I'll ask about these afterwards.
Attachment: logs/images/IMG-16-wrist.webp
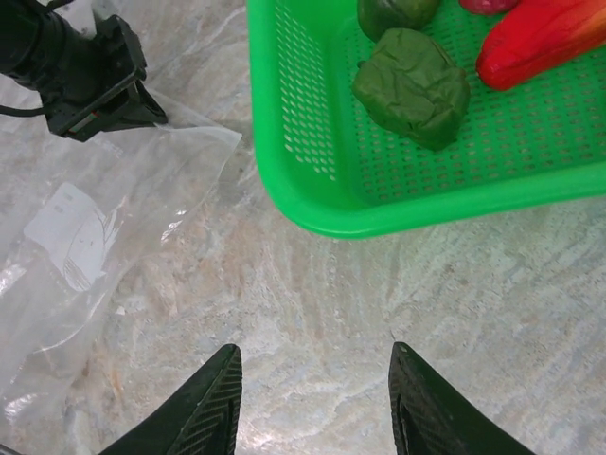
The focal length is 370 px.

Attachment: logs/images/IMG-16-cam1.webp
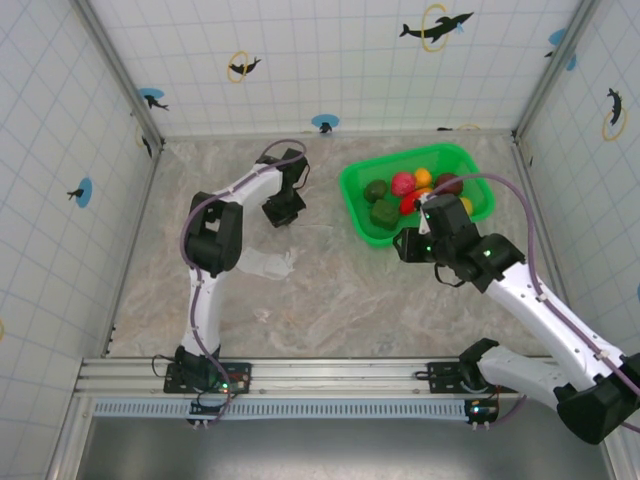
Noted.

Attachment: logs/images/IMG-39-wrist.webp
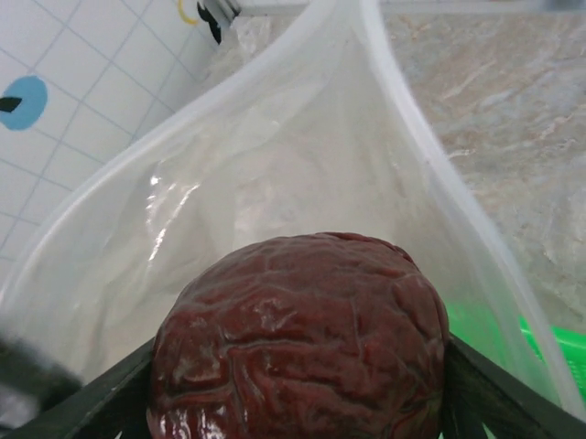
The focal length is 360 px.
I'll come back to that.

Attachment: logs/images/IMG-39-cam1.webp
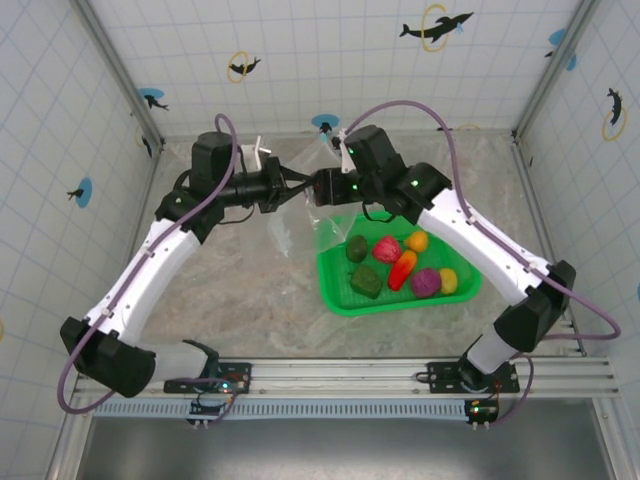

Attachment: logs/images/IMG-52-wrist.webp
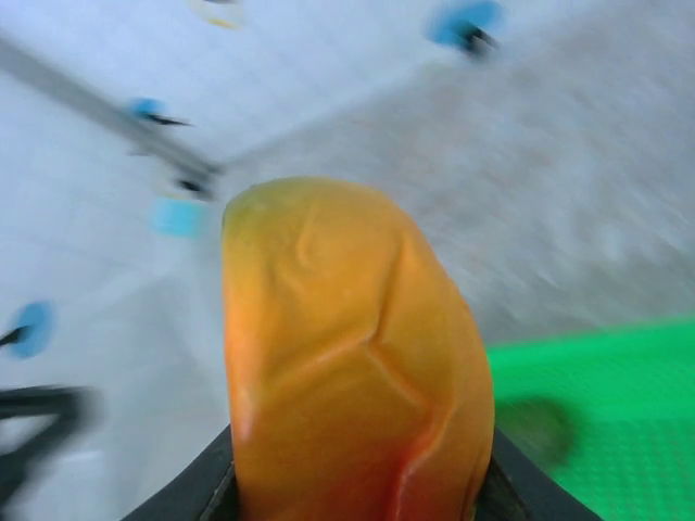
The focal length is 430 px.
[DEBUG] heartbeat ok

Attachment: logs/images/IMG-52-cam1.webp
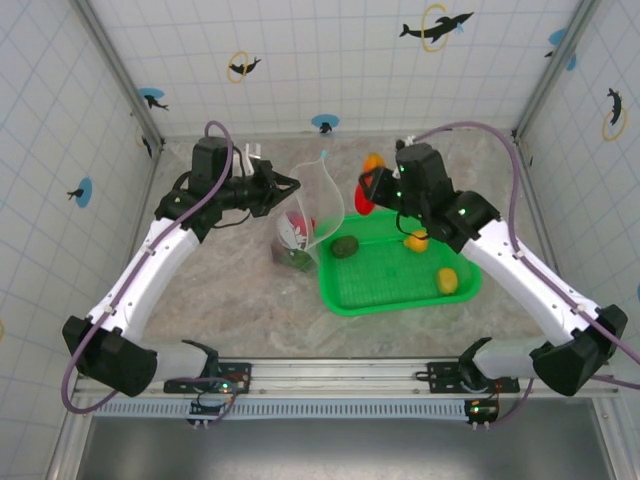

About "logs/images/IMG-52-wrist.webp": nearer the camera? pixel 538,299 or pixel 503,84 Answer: pixel 538,299
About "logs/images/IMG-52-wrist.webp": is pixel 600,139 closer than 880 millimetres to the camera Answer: yes
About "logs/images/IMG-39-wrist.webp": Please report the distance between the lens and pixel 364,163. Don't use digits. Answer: four hundred twenty-one millimetres
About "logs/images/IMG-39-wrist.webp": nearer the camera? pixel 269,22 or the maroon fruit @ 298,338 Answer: the maroon fruit @ 298,338
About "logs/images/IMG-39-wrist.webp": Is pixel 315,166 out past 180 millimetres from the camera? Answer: yes
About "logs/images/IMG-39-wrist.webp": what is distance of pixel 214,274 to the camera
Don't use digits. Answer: eighty-nine millimetres
